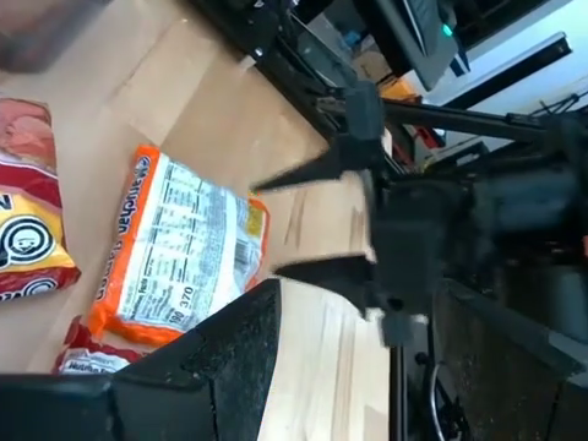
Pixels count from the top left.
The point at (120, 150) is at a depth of 0.29 meters.
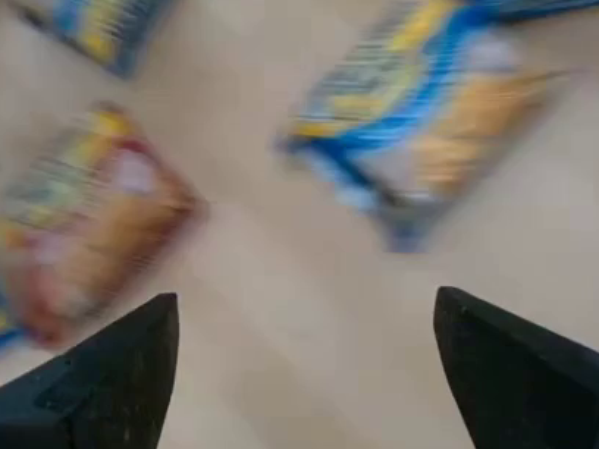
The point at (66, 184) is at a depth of 0.31 meters.
